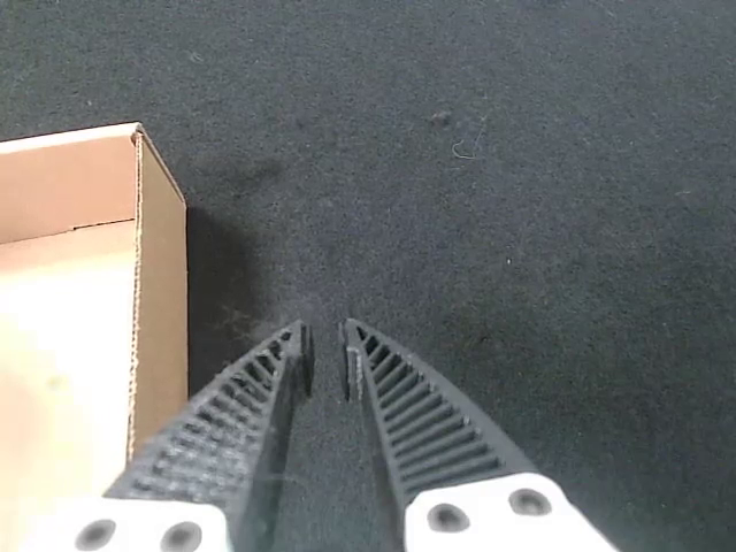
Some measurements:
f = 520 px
Query: which of point (595, 420) and point (60, 343) does the camera see from farther away
Result: Point (60, 343).
Query: Check: the box seen at (69, 299) nearer than 40 cm to camera?
Result: Yes.
Query: Measure point (76, 396) to the box seen at (69, 299), straight line. Roughly is fine.
Result: 4 cm.
Query: Measure how far point (595, 420) and point (301, 155) are from each other. Roughly is fine.
Result: 17 cm.
Query: does point (437, 289) sit further than 33 cm away from the lens
Result: No.
Query: Straight-line distance, point (484, 354) to point (437, 289)? Roughly is fine.
Result: 3 cm.
Query: Estimate the distance between the camera and point (484, 354). Roughly is fine.
Result: 20 cm.
